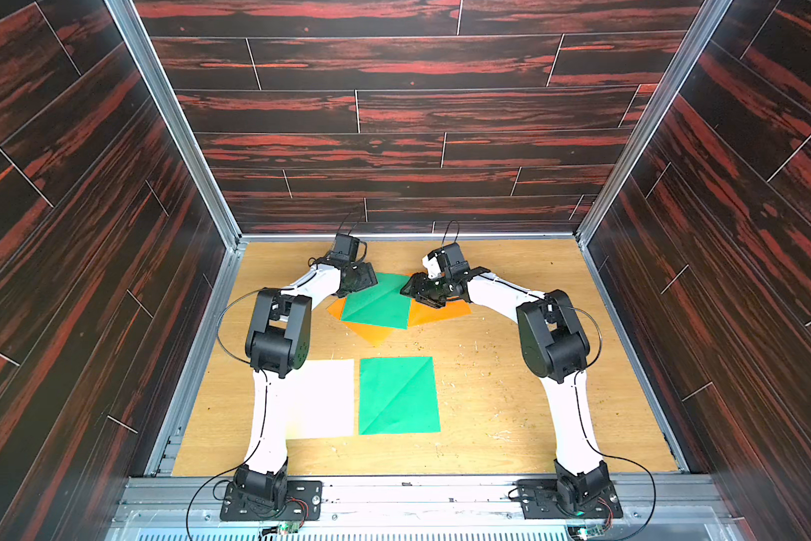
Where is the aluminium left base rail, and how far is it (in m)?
(162, 462), 0.822 m
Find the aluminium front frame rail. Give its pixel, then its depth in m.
(187, 507), 0.686 m
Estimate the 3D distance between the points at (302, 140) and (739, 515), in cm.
125.7
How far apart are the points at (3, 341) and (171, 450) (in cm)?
44.1
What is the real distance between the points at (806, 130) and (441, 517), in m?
0.920
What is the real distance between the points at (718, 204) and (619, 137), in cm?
33.5
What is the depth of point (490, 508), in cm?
74.8
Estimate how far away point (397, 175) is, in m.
1.057
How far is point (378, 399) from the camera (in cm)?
89.7
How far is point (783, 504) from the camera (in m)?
0.632
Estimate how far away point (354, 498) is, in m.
0.766
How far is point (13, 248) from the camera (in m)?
0.540
